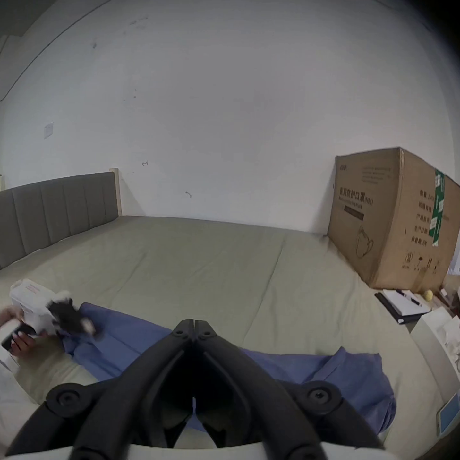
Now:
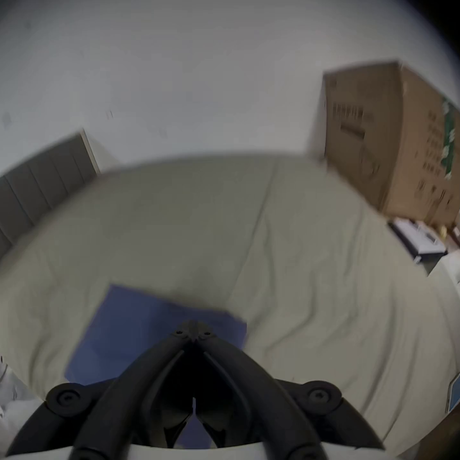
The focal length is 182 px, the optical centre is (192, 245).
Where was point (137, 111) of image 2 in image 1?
[170, 168]
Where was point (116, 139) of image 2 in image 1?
[144, 189]
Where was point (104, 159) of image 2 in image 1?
[129, 204]
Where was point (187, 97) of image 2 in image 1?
[216, 166]
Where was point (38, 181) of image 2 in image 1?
[66, 203]
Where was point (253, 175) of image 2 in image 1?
[264, 248]
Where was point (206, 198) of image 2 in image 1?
[224, 262]
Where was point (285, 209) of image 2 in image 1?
[289, 281]
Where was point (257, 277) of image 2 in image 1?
[263, 331]
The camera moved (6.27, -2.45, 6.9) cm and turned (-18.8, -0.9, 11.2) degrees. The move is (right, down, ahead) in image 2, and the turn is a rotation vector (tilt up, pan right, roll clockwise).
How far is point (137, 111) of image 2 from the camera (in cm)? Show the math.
Same point in image 1: (170, 168)
Lens distortion: too large to triangulate
Estimated depth ≈ 86.4 cm
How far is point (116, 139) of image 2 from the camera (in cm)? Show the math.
Same point in image 1: (144, 189)
Lens distortion: too large to triangulate
Estimated depth ≈ 102.2 cm
